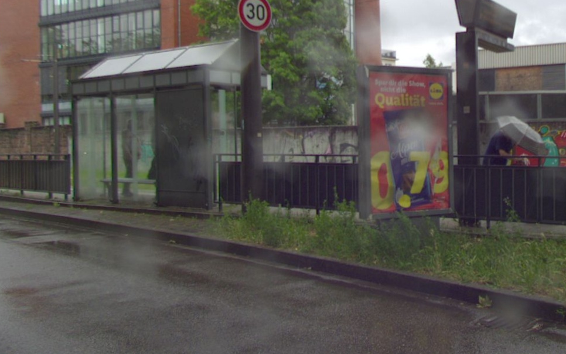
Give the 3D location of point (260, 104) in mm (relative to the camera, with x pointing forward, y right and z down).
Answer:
(31633, -1138, -3757)

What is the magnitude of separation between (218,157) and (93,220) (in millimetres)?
2845

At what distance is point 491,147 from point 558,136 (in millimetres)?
8706

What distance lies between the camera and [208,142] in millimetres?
10897

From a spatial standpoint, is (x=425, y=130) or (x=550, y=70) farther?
(x=550, y=70)

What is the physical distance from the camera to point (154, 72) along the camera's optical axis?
38.0ft

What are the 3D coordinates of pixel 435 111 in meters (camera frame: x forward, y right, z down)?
(7.32, 1.96, -0.81)

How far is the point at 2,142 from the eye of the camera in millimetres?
36718

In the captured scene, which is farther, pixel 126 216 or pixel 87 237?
pixel 126 216

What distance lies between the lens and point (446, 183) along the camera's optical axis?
7364 millimetres

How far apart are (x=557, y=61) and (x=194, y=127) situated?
54.2 ft

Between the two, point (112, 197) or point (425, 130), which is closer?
point (425, 130)

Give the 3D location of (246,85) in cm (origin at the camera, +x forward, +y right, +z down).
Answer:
(1156, -67, -174)

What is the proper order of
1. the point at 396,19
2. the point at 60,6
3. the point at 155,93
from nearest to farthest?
the point at 396,19 → the point at 155,93 → the point at 60,6

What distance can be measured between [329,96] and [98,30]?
19.3m

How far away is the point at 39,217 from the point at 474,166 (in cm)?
921

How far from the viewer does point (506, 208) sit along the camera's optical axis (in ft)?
24.2

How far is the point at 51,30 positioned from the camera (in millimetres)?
48269

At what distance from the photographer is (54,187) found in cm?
1427

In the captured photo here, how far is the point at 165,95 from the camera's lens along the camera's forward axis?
37.6ft

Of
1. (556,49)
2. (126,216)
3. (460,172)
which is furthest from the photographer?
(556,49)

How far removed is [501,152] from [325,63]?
2625 centimetres

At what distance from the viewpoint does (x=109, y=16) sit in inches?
1649
